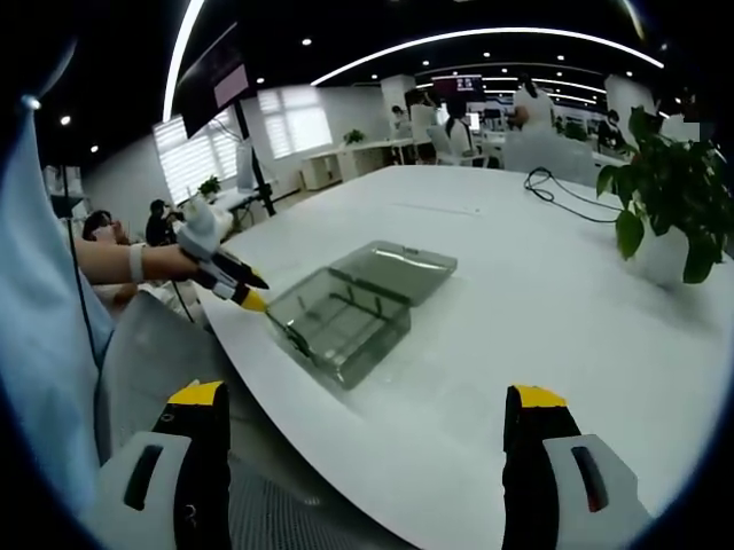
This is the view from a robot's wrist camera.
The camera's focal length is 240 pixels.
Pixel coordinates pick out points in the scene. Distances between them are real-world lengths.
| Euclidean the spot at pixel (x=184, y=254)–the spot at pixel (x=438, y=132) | 2.22m |
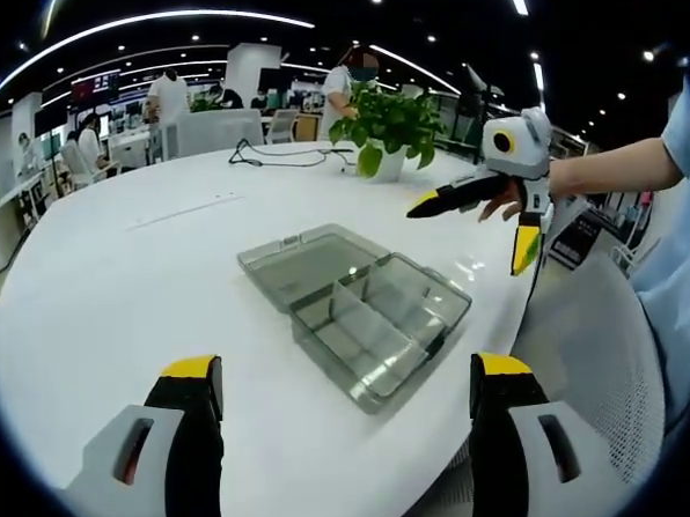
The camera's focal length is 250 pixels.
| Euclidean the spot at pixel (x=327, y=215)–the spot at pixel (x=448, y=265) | 0.24m |
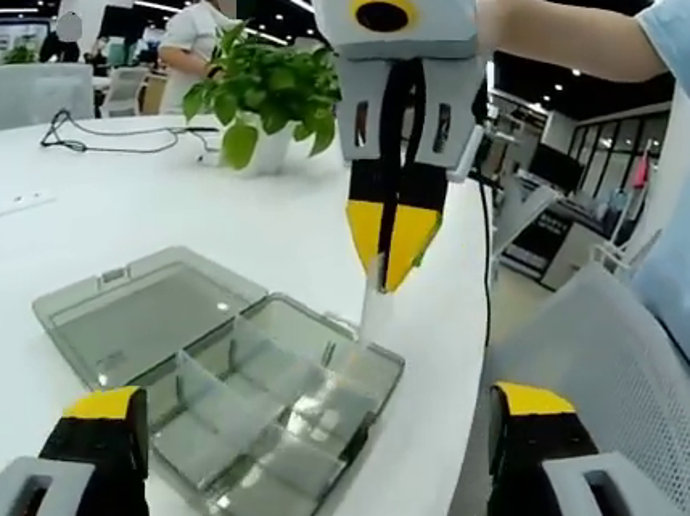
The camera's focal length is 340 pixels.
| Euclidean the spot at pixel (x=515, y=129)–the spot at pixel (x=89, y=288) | 6.12m |
